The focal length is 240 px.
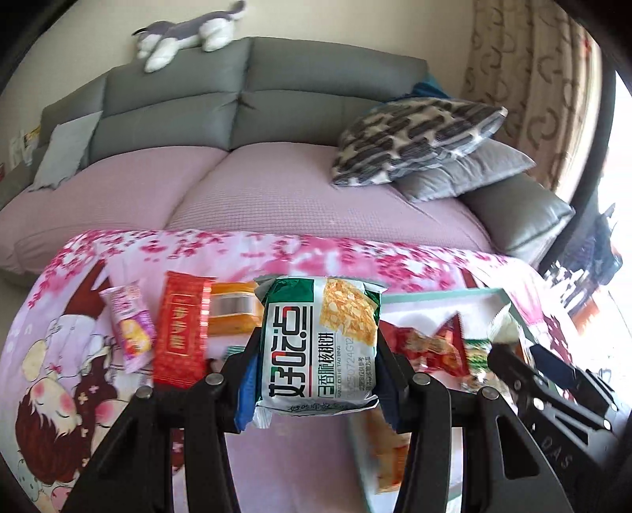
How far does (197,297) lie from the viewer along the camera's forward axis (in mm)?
215

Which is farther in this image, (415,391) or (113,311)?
(113,311)

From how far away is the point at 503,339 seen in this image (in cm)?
12.1

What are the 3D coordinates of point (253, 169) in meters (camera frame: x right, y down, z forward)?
(-0.152, -0.253, 0.550)

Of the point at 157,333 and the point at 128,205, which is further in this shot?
the point at 128,205

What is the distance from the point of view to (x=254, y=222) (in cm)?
40.2

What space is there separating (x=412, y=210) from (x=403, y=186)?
0.070m

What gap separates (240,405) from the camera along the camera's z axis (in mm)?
67

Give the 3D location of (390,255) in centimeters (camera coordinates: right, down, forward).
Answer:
(11.5, -2.5, 36.0)

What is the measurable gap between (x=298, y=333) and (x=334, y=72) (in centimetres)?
99.9

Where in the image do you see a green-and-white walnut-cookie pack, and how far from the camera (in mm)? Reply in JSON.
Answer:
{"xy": [318, 347], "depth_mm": 95}

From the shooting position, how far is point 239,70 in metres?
0.704

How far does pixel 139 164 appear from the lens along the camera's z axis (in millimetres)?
585

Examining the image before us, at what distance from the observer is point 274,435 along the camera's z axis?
0.173 metres

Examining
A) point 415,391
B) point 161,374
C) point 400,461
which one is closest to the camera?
point 415,391

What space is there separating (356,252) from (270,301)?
268 mm

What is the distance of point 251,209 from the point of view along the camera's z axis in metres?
0.421

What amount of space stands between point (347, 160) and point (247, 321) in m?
0.415
